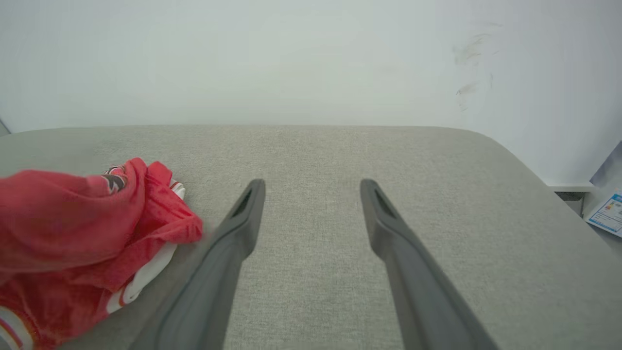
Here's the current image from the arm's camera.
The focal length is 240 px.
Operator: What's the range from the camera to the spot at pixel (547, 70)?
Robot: around 536 millimeters
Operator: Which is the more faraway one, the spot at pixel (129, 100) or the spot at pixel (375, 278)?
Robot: the spot at pixel (129, 100)
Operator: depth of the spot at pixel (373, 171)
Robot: around 327 millimeters
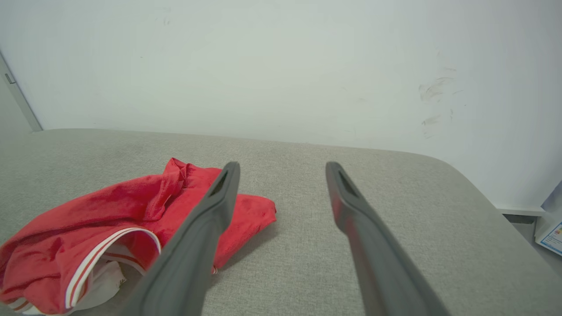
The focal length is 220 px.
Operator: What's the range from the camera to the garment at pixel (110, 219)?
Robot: around 219 millimeters
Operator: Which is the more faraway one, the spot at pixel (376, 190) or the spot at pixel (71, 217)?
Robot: the spot at pixel (376, 190)
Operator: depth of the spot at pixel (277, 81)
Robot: around 613 millimeters
